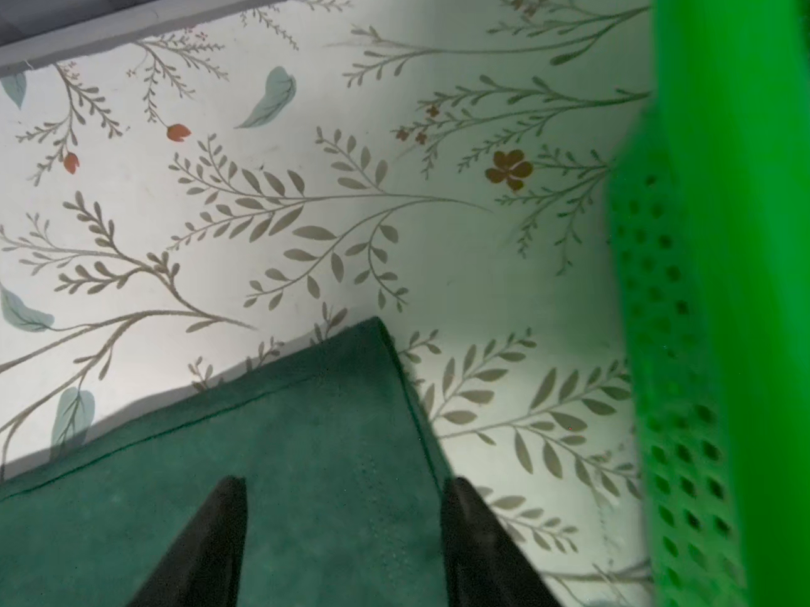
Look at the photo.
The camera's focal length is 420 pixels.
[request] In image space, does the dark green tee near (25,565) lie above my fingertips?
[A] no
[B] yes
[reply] A
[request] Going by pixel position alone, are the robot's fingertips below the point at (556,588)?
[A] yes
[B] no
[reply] B
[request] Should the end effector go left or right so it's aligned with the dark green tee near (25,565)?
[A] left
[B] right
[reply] A
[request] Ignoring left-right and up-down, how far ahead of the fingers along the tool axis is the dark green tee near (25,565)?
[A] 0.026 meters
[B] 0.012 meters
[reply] A
